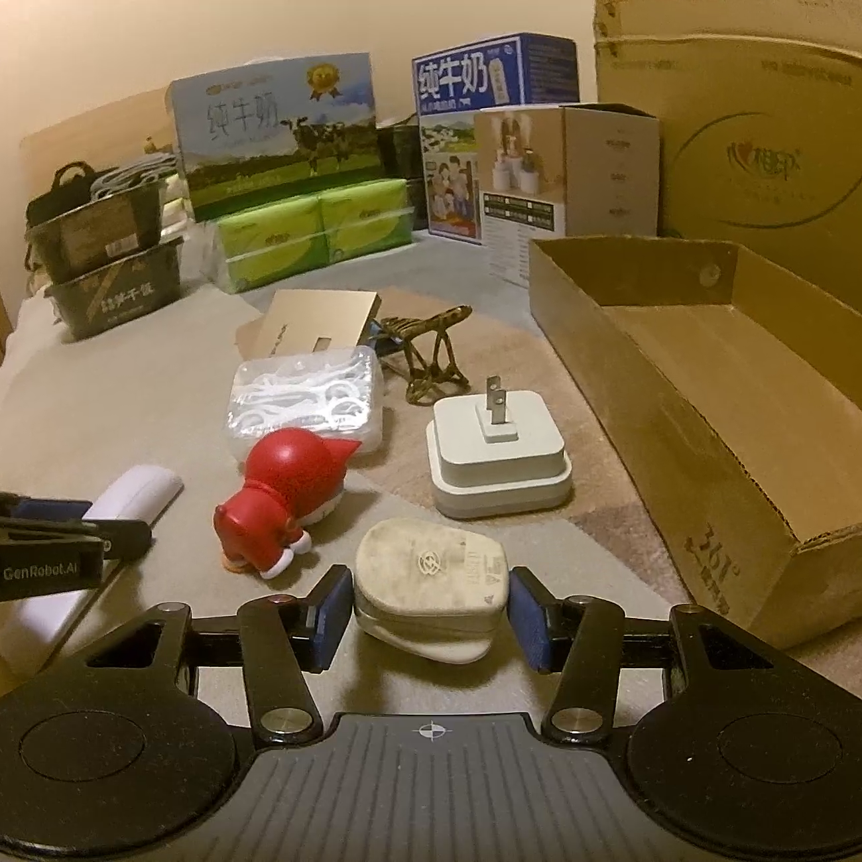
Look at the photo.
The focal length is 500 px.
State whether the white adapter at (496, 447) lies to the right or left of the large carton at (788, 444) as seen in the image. Left
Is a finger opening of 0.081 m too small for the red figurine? No
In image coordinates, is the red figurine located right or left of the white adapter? Left
